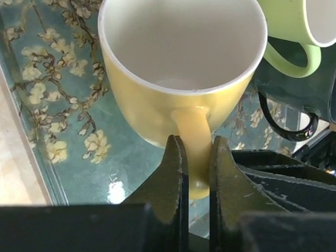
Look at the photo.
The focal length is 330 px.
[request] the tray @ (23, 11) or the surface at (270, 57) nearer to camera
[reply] The tray @ (23, 11).
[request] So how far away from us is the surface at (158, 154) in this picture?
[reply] 29.0 centimetres.
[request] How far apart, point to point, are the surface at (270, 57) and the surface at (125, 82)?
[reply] 16.0 centimetres.
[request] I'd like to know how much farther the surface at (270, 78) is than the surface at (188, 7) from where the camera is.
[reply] 12.9 centimetres.
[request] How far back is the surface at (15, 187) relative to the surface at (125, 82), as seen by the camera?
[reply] 8.0 centimetres.
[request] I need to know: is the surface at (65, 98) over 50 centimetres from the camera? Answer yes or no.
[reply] No.
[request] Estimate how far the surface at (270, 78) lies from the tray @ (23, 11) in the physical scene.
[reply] 22.1 centimetres.
